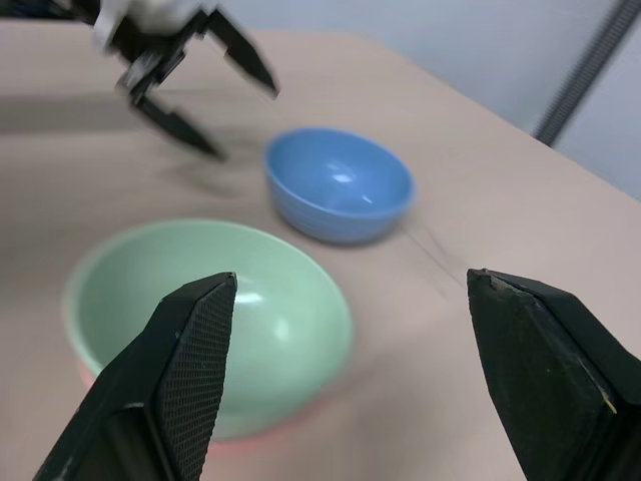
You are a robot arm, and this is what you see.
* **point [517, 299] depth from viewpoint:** 0.076 meters
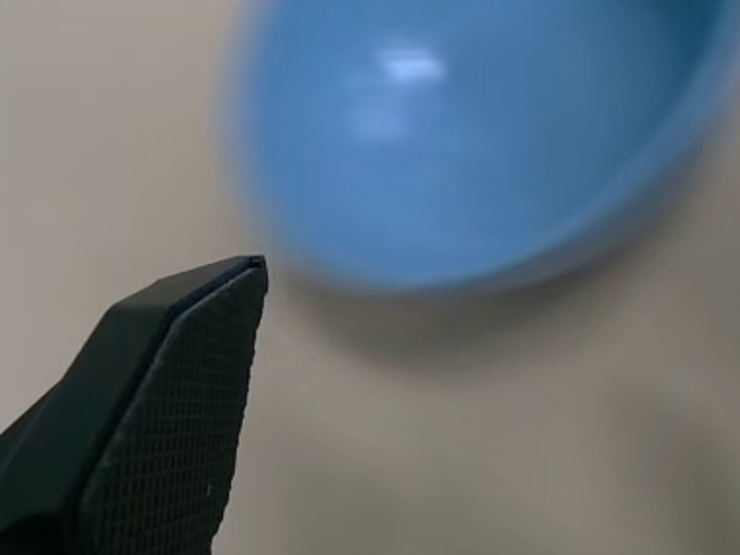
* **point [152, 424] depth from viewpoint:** 0.071 meters
